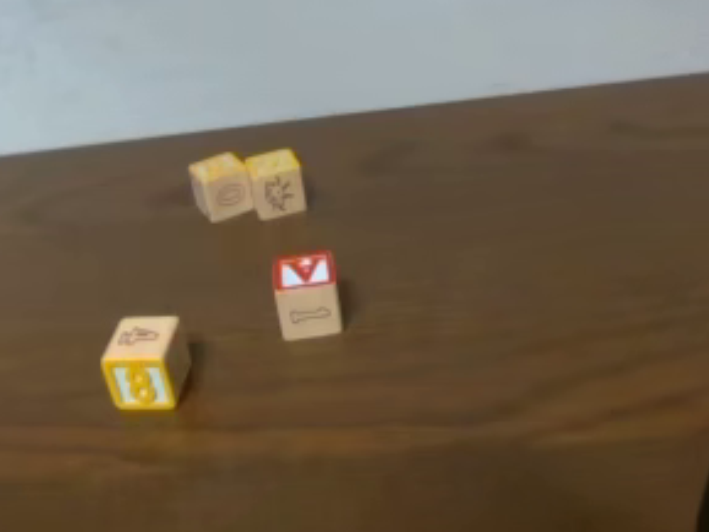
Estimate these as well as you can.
What's the camera depth reading for the spot at [661, 190], in metres?
=> The depth is 0.469 m.
For the spot at [587, 253] and the spot at [381, 386], whose distance to the camera is larger?
=> The spot at [587, 253] is further away.
Which of the spot at [278, 187] and the spot at [236, 42] is the camera farther from?
=> It's the spot at [236, 42].
How far is the spot at [521, 447] from me, looking through this camera, in metres?
=> 0.321 m.
How far back from the lens is the spot at [322, 410], in metres?
=> I'd estimate 0.347 m.
